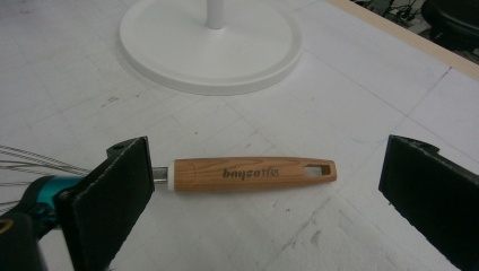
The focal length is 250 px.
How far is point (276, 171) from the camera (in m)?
0.168
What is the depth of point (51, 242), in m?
0.144
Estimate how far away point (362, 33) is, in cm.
32.6
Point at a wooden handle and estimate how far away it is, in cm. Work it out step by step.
Position in the image: (251, 173)
Opposite edges: (166, 174), (336, 174)
Apparent span = 336 - 166 = 170 px
Physical span ≈ 11.9 cm
Distance = focal length · physical span / apparent span = 250 · 11.9 / 170 = 17.5 cm
